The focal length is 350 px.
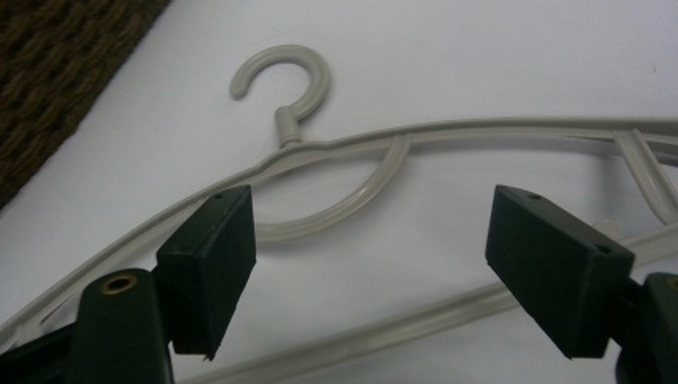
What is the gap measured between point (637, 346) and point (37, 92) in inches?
11.47

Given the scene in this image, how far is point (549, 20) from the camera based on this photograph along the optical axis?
0.683ft

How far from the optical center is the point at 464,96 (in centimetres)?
19.9

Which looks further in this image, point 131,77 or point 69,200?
point 131,77

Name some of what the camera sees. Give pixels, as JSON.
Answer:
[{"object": "hanger", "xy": [395, 162]}]

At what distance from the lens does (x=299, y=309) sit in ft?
0.563

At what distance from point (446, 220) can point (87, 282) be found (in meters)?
0.195

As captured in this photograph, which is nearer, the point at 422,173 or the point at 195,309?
the point at 195,309

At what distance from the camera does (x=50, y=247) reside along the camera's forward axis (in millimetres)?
206

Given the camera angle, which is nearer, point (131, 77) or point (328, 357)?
point (328, 357)

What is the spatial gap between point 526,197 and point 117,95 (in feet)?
0.856

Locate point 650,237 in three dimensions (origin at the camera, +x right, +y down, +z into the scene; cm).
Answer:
(11.8, 1.7, 13.0)

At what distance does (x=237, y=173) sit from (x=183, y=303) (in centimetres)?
13.1

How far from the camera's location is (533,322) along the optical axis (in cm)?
15.4

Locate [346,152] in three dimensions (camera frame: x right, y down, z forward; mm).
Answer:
(4, -21, 185)

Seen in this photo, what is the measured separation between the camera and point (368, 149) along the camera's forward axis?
0.602ft

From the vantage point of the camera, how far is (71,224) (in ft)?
0.686

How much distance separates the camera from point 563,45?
200 millimetres
